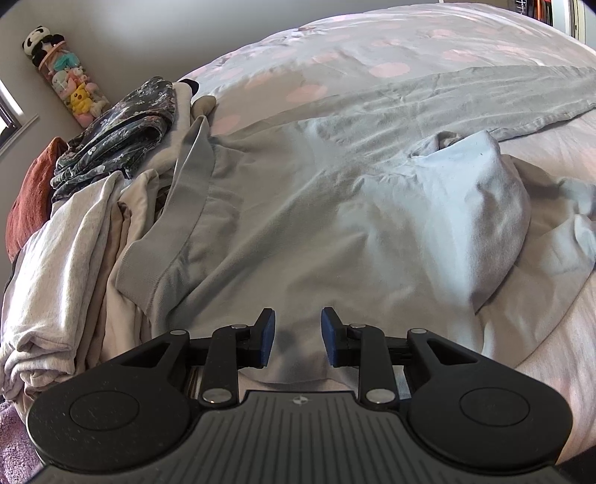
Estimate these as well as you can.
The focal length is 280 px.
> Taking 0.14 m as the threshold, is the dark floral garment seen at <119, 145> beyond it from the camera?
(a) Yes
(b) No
(a) Yes
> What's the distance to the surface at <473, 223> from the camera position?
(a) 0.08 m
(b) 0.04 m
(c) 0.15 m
(c) 0.15 m
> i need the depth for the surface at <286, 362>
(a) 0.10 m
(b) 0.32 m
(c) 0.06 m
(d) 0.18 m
(d) 0.18 m
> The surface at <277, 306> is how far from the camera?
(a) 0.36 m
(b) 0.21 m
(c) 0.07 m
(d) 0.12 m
(b) 0.21 m
